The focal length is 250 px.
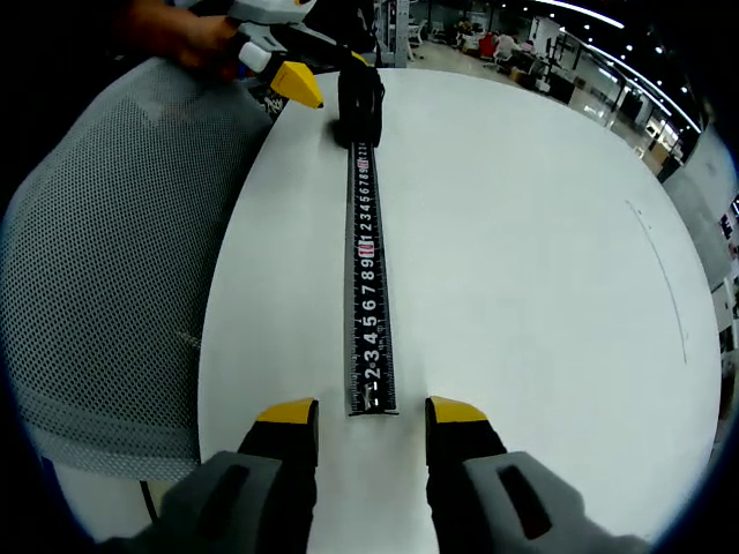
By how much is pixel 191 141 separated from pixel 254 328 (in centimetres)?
21.8

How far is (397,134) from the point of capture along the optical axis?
24.8cm

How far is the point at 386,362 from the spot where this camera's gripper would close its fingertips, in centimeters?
2.0

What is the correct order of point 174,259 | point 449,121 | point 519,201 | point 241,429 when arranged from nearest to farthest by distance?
1. point 241,429
2. point 174,259
3. point 519,201
4. point 449,121

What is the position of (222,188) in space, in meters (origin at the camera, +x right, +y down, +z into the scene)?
(-0.170, -0.108, 0.221)

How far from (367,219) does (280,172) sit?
126 mm

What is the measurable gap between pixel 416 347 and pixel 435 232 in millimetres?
91

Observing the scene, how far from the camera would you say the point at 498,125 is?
10.87 inches

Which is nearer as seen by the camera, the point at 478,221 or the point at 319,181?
the point at 478,221

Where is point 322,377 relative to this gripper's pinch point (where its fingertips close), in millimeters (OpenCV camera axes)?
(-35, -6, 12)

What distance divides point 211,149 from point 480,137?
33.0 cm

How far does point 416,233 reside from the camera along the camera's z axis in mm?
182

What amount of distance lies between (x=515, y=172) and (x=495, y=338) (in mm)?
197

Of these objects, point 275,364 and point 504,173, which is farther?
point 504,173

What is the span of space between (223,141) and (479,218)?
298 millimetres

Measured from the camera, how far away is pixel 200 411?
122 mm

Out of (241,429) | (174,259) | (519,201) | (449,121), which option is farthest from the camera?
(449,121)

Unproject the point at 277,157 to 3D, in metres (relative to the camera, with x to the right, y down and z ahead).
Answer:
(-0.110, -0.146, 0.236)

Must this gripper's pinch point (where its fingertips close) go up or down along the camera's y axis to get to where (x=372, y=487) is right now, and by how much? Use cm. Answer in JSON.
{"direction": "down", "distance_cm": 5.7}

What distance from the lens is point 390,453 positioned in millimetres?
117

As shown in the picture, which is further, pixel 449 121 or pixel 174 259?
pixel 449 121

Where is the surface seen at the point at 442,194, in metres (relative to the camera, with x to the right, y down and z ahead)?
(0.061, -0.081, 0.202)

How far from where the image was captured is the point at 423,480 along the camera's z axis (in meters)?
0.108

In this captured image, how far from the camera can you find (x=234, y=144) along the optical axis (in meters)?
0.234

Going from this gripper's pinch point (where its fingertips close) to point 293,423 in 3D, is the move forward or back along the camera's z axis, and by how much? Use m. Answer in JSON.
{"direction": "back", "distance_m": 0.043}

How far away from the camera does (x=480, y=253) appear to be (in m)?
0.174

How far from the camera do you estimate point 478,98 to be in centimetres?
32.7
